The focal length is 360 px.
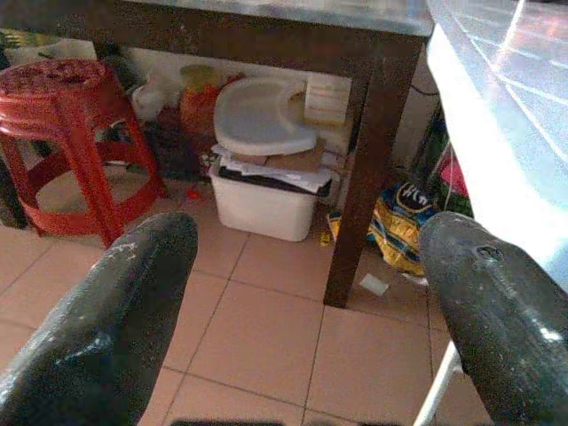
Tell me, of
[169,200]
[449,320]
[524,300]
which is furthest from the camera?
[169,200]

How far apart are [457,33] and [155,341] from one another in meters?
0.483

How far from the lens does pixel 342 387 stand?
80.6 centimetres

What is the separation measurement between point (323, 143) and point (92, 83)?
0.625 meters

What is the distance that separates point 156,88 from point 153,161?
27.2cm

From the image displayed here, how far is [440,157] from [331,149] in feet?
0.997

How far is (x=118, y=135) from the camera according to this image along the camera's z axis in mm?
1188

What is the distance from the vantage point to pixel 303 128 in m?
1.061

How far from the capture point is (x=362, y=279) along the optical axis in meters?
1.035

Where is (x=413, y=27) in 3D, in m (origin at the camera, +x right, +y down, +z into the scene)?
(0.168, -0.252, 0.486)

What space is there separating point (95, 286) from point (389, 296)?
3.293ft

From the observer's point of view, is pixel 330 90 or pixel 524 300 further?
pixel 330 90

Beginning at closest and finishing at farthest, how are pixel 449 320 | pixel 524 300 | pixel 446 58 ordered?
pixel 524 300, pixel 449 320, pixel 446 58

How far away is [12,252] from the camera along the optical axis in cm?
103.6

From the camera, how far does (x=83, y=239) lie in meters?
1.089

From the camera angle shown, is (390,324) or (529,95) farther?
(390,324)

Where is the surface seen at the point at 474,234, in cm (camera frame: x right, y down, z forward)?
(4.3, 0.5, 8.3)

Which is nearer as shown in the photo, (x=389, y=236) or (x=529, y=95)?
(x=529, y=95)

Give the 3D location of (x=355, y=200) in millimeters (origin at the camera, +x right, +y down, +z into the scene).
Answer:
(131, -25, 718)

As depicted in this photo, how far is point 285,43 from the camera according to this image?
55.0cm

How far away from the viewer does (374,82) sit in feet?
1.813

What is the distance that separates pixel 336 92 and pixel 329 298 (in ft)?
1.896

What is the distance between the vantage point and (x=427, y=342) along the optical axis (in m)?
0.900
